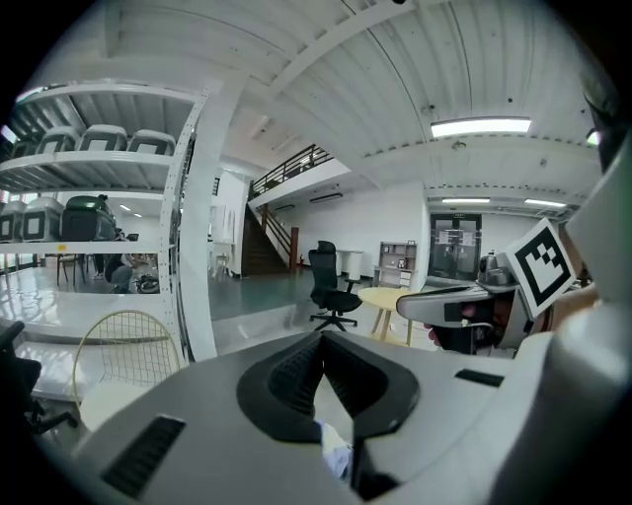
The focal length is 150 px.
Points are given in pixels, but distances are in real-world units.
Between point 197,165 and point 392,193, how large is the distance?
12.599ft

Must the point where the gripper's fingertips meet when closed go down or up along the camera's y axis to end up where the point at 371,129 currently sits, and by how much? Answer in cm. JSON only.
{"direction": "up", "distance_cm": 195.8}

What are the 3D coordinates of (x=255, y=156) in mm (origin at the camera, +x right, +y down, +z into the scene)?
(-3162, -5046, 6327)

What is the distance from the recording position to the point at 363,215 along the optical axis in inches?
154.16

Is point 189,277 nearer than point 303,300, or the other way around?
point 189,277

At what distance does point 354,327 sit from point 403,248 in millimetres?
2324

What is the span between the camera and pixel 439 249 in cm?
444.8

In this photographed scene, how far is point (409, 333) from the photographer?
104.6 cm

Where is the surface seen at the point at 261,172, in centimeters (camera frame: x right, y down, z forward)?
(-308.3, -457.4, 712.9)

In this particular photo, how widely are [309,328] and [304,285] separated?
3.786 ft

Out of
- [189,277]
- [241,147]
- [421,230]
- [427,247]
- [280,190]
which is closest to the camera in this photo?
[189,277]

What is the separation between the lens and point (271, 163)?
274.57 inches

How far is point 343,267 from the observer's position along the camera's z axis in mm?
4291

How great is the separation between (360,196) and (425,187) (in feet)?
5.83

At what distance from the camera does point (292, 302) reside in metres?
1.96

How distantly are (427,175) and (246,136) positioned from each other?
25.802 ft

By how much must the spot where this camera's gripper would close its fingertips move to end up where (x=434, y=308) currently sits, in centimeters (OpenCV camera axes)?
(11.8, 0.3, 2.4)

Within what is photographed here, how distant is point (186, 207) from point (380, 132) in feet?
8.62

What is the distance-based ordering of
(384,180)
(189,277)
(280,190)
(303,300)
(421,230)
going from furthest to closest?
1. (280,190)
2. (384,180)
3. (421,230)
4. (303,300)
5. (189,277)

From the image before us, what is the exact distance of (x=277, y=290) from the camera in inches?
95.00

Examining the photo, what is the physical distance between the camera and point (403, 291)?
4.006 feet

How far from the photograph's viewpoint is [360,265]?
3.67 meters

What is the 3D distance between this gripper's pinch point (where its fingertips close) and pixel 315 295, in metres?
1.67

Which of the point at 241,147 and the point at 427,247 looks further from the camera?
the point at 241,147

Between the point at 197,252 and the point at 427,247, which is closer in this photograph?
the point at 197,252

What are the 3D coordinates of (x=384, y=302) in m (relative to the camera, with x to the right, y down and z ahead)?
(0.435, 0.301, 0.913)

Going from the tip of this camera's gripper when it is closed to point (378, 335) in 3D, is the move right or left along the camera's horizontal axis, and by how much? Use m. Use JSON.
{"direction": "right", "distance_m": 0.546}
